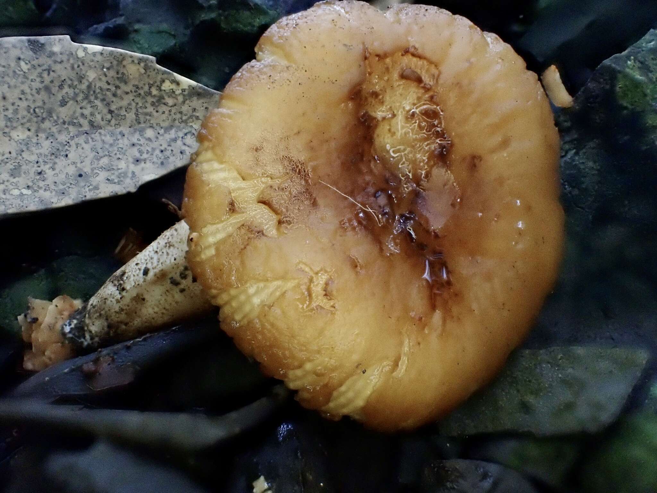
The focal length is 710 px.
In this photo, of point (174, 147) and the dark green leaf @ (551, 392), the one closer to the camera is the dark green leaf @ (551, 392).
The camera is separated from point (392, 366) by 0.082 m.
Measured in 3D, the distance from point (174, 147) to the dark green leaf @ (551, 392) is 0.068 m.
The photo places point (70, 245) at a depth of 0.122 m.
